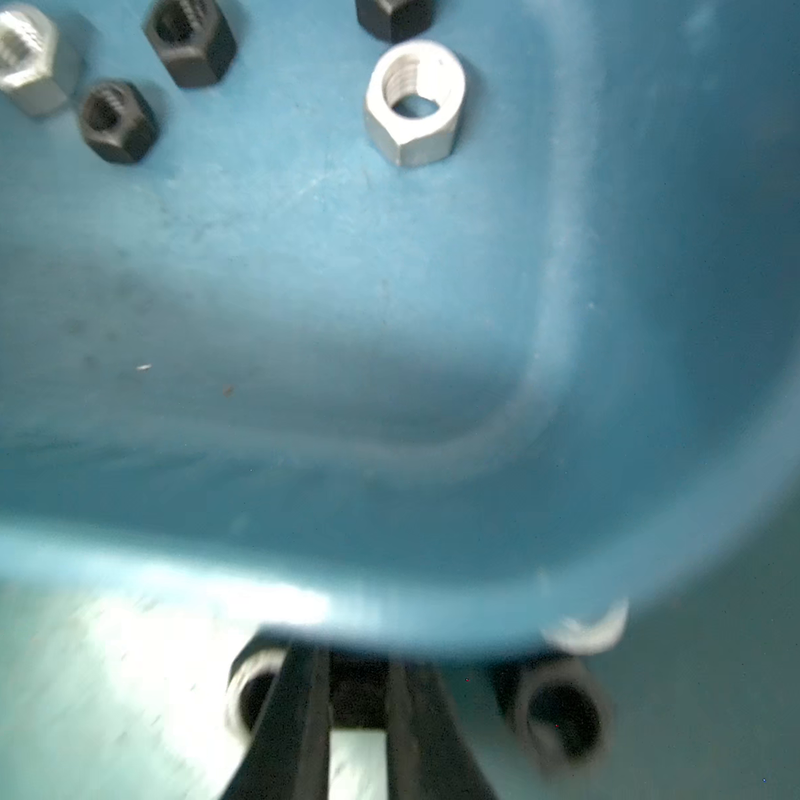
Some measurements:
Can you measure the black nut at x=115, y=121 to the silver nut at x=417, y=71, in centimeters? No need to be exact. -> 9 centimeters
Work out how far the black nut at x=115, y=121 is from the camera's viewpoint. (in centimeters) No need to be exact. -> 13 centimeters
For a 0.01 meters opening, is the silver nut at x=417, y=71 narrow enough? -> No
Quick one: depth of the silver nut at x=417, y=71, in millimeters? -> 117 millimeters
